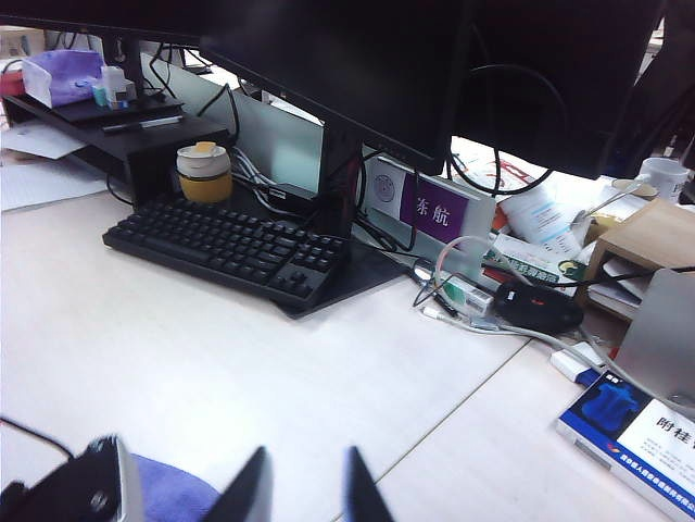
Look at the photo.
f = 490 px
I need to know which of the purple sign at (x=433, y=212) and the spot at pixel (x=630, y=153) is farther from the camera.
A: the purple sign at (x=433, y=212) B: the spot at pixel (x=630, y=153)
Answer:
B
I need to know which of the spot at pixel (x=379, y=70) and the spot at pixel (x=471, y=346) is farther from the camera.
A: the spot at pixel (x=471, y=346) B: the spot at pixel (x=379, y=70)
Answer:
A
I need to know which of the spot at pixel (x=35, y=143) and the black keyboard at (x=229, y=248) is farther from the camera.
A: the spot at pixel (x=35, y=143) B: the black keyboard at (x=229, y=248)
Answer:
A
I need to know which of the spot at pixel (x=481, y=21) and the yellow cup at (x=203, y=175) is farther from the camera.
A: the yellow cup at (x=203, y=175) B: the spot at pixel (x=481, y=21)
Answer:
A
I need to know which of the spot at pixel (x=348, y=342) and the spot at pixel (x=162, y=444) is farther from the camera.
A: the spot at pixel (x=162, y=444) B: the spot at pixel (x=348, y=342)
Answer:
B
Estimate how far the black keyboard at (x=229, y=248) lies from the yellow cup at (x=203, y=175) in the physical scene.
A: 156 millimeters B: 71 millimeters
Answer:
A
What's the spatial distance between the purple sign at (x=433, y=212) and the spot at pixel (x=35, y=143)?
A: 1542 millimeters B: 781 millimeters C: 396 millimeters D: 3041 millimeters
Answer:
B
